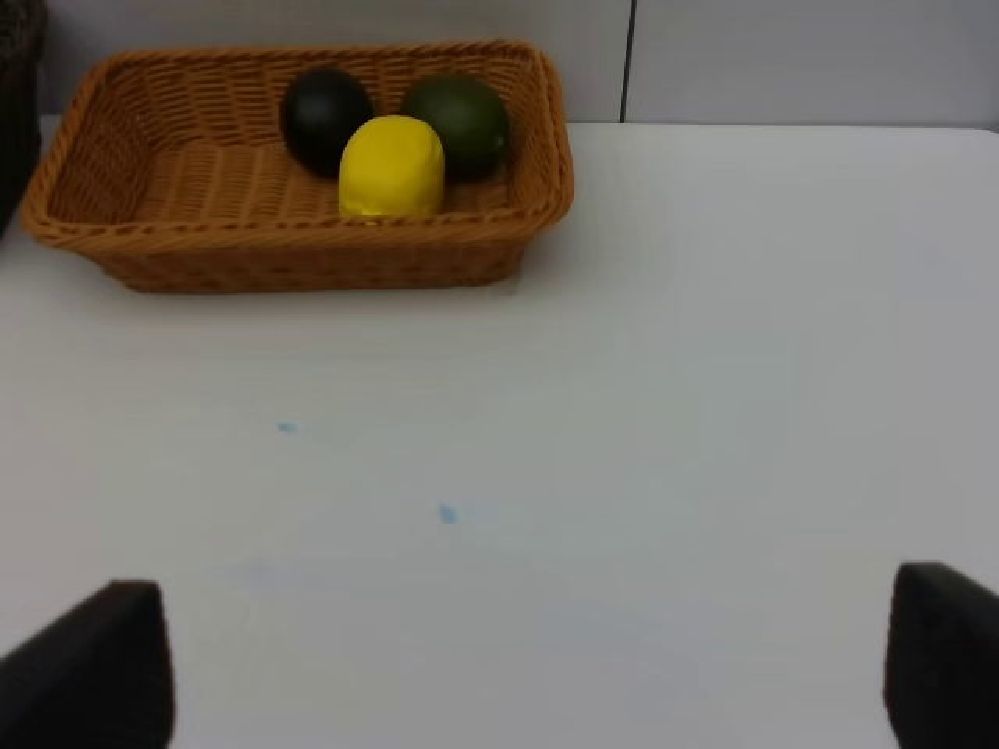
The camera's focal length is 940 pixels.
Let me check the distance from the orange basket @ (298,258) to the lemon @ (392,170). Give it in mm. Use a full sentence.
Going straight from the orange basket to the lemon covers 71 mm.
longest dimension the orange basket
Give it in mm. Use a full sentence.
The length of the orange basket is about 290 mm.
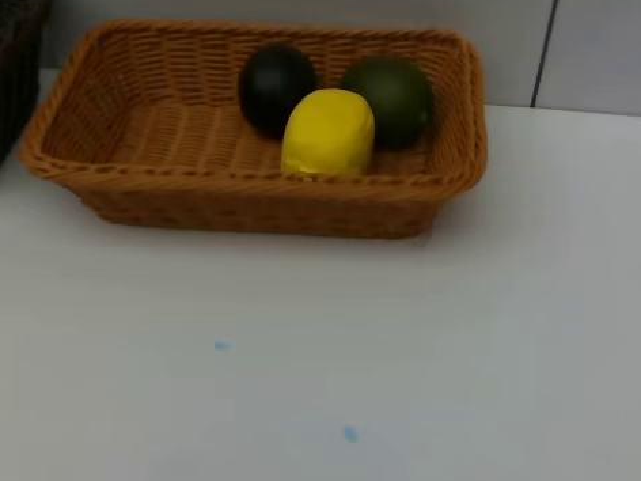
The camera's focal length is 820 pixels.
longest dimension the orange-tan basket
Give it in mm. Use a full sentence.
The length of the orange-tan basket is about 293 mm.
